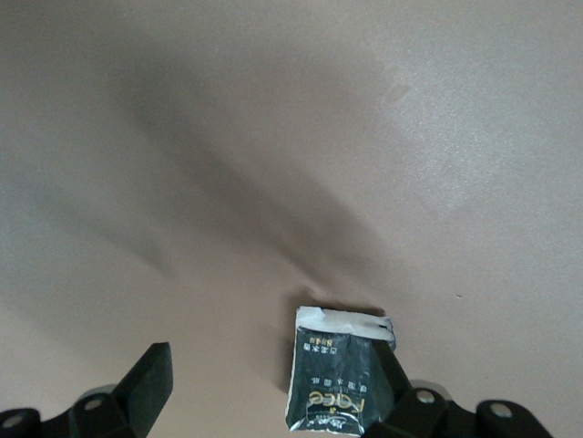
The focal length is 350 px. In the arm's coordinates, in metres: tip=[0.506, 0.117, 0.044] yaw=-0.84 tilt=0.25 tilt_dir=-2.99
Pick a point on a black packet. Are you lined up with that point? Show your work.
Black packet: at (341, 392)
Spot straight below the gripper: (285, 296)
Gap right in the image ≈ 0.035 m
Gap up in the image ≈ -0.041 m
Image right, in the arm's axes = (cos(yaw), sin(yaw)) = (cos(-0.84), sin(-0.84)) = (0.667, -0.745)
Image up, in the arm's axes = (-sin(yaw), cos(yaw)) = (0.745, 0.667)
Move = gap right × image right + gap up × image up = 0.035 × (0.667, -0.745) + (-0.041) × (0.745, 0.667) = (-0.007, -0.053) m
Target = tip + move = (0.506, 0.117) + (-0.007, -0.053) = (0.499, 0.064) m
Distance to move = √((-0.007)² + (-0.053)²) = 0.053 m
Lined up (within 0.02 m)? 0.053 ≥ 0.02, so no
